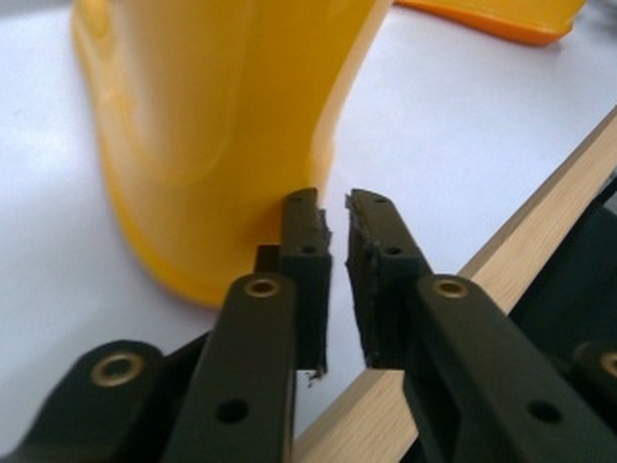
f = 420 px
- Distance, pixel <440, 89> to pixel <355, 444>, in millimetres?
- 205 millimetres.
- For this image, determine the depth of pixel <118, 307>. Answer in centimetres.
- 13.1 centimetres.
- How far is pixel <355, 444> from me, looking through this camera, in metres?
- 0.124 metres.
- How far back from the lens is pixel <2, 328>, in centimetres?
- 11.9 centimetres.
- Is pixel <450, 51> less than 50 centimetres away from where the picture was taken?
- Yes.
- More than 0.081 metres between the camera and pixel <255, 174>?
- Yes.
